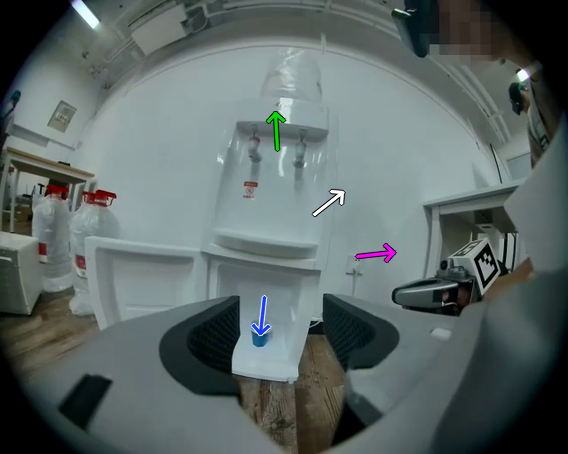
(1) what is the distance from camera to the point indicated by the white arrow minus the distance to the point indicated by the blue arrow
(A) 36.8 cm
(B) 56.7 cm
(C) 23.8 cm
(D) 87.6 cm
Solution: C
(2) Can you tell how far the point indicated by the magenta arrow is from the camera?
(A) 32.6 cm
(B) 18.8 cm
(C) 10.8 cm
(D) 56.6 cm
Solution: D
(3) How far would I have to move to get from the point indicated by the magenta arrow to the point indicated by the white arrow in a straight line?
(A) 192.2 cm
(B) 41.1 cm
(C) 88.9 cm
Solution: B
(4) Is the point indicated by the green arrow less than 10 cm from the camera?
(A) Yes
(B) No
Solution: B
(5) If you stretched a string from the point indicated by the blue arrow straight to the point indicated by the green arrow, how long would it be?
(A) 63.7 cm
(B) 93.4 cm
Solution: A
